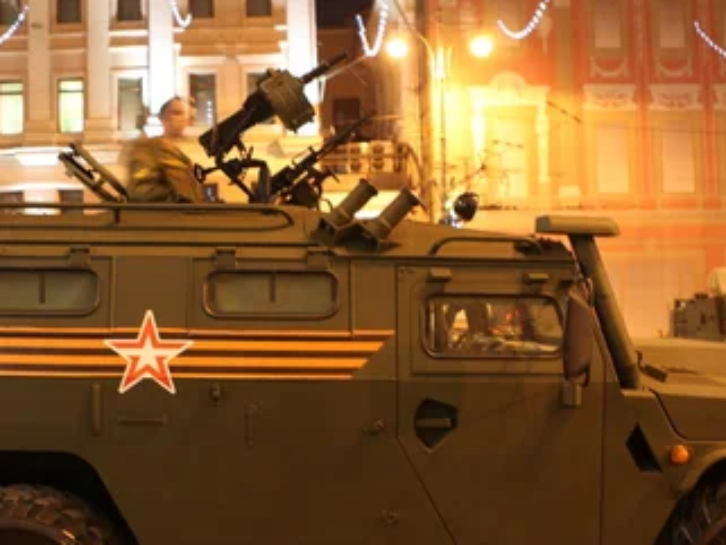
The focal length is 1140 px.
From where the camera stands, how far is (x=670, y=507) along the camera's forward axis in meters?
5.08

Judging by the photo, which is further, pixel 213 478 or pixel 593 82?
pixel 593 82

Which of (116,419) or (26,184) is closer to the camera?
(116,419)

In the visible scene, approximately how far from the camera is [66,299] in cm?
496

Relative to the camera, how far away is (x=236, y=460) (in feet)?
16.0

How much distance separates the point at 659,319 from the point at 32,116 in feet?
68.2

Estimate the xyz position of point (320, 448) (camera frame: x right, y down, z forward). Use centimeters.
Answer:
(-19, 76, 491)

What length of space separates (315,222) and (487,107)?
30.8 meters

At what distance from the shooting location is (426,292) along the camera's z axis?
5.10 m

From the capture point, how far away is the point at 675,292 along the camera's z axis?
3650 centimetres

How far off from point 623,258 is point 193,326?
107 feet

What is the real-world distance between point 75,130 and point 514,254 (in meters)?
33.2

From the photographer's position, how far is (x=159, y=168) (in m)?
5.94

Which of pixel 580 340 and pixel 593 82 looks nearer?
pixel 580 340

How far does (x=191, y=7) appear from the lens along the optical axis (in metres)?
36.9

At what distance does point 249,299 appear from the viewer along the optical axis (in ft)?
16.5

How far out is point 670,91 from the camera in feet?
120

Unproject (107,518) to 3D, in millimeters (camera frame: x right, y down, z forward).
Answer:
(-1150, 1109, 5036)

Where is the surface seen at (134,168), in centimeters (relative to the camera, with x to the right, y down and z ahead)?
(-121, -55, 600)

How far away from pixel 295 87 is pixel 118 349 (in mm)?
2124

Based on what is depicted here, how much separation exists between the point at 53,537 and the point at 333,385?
136 centimetres
